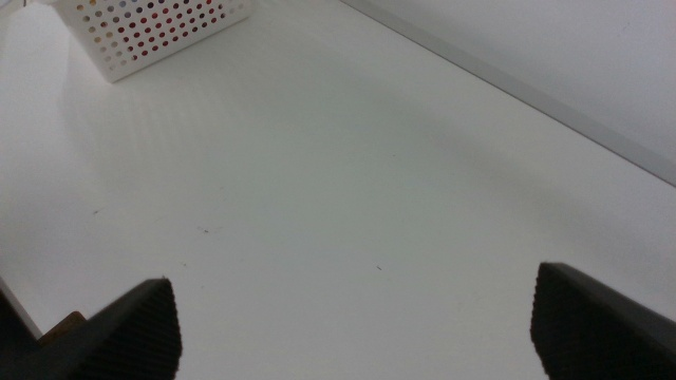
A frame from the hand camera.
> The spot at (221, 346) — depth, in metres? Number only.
0.460
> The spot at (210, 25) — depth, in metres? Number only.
0.697
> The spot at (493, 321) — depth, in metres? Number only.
0.468
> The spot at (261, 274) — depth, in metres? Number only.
0.498
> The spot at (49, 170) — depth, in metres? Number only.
0.580
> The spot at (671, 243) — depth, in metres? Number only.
0.512
